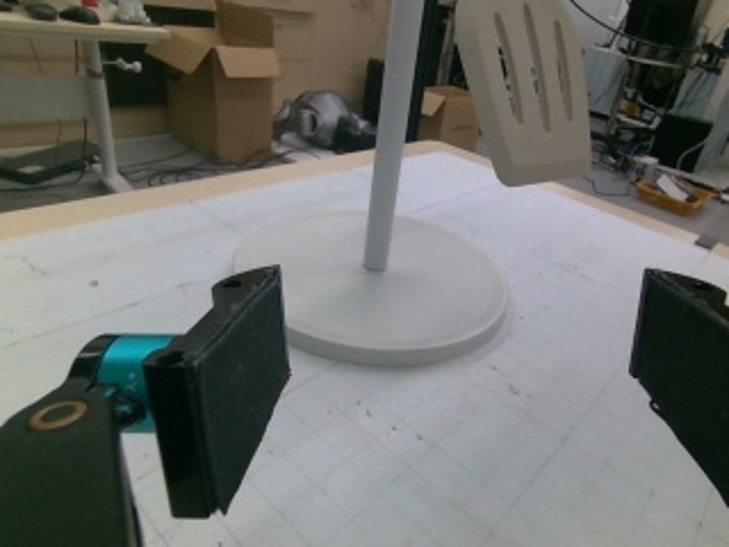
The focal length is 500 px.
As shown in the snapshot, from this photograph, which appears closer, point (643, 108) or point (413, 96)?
point (413, 96)

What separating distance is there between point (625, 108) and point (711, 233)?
64.18 inches

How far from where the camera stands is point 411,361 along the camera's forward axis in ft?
0.99

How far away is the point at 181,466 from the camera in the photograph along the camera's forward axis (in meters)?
0.07

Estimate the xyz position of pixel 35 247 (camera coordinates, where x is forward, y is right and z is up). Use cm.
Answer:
(38.0, -23.6, 1.9)

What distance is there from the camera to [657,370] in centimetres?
9.1

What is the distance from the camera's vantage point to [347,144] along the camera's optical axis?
2.51 meters

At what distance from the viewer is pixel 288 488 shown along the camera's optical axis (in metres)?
0.22

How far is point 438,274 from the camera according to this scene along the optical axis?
38.1cm

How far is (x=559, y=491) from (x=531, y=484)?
13 mm

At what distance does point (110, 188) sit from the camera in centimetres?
187.4

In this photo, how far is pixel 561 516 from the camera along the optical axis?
0.22m

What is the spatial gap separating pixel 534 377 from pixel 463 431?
2.85 inches

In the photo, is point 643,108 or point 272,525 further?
point 643,108

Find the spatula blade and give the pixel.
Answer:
(527, 85)

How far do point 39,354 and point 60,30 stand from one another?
52.51 inches

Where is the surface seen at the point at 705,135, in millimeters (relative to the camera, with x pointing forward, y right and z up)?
(2955, 2185, 887)

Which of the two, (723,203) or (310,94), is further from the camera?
(723,203)
